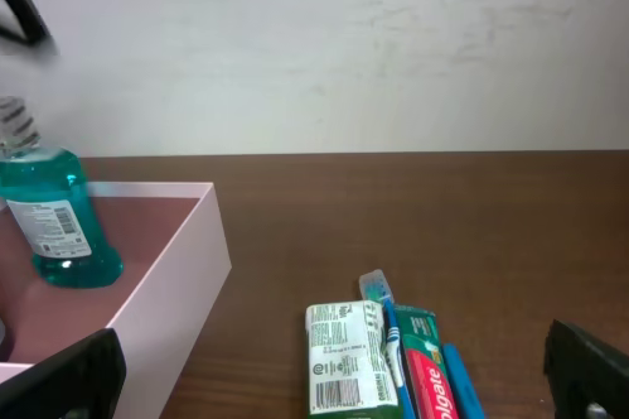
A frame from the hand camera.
Input: Which way does the red toothpaste pack at pixel column 431, row 391 travel if it's shoved inward, toward the photo's middle, right or left?
Output: left
Input: To keep the blue toothbrush at pixel column 395, row 351 from colliding with the teal bottle at pixel column 46, row 215, which sideways direction in the image should it not be moved, left or right?
Output: left
Input: Suppose the teal bottle at pixel column 46, row 215 was accidentally set down in the red toothpaste pack at pixel column 431, row 391's spot. To return it, should it go left or right in this view?
Output: left
Input: If the blue toothbrush at pixel column 395, row 351 slid a bit rightward in the camera's view, would the room between it and the gripper become smaller or larger?
Output: larger
